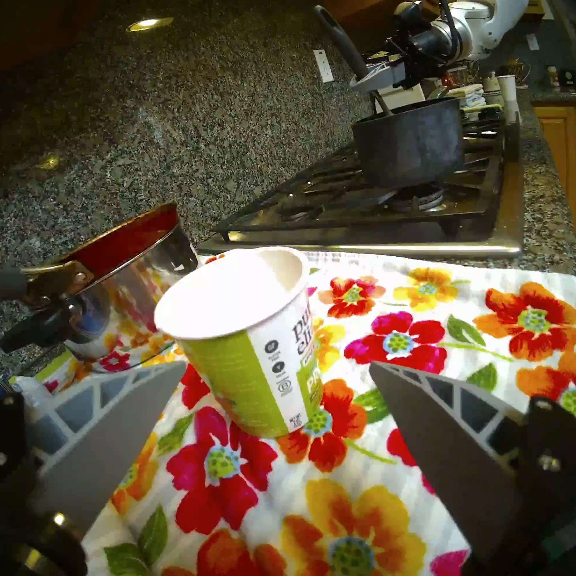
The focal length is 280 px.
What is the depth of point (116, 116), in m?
0.467
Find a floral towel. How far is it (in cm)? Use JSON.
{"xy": [334, 496], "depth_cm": 12.9}
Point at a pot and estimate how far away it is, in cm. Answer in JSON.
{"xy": [412, 147], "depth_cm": 32.4}
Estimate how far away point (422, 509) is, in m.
0.109
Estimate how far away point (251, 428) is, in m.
0.166
